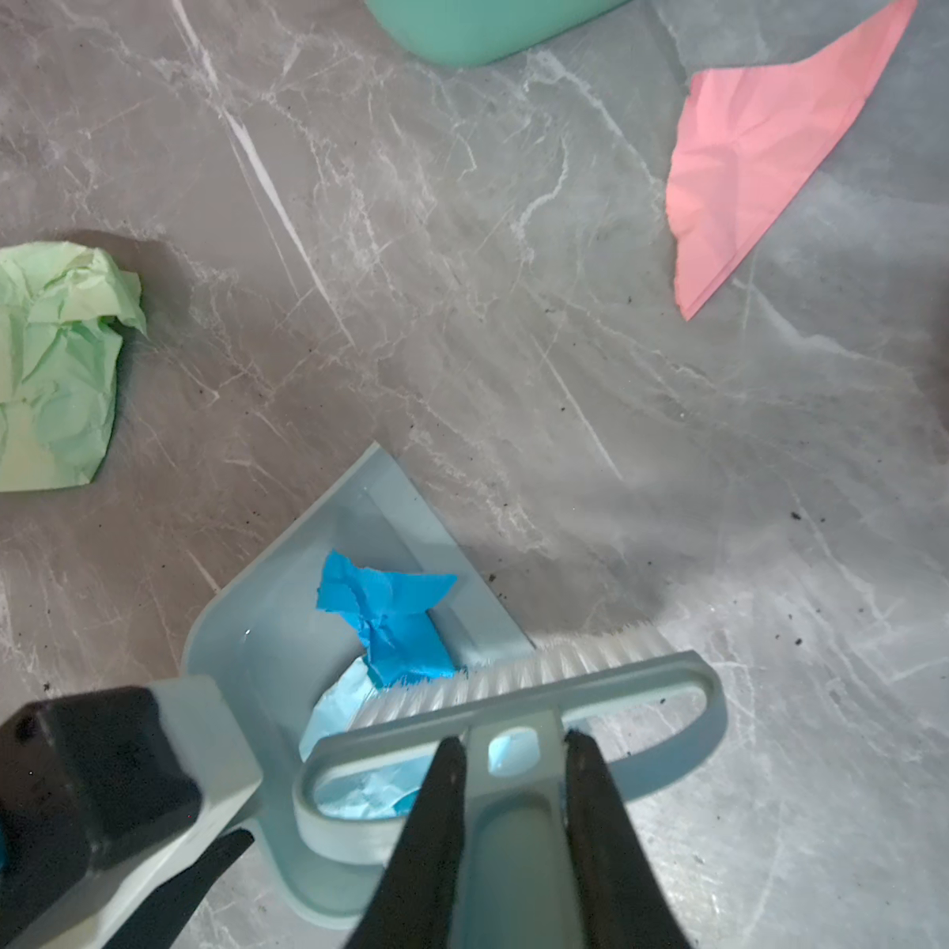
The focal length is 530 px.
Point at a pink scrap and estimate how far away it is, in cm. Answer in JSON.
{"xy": [754, 156], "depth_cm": 19.7}
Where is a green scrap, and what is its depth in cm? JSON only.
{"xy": [22, 369], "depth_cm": 24.9}
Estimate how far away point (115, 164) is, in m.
0.271
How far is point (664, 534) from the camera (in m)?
0.193
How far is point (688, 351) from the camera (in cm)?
19.8
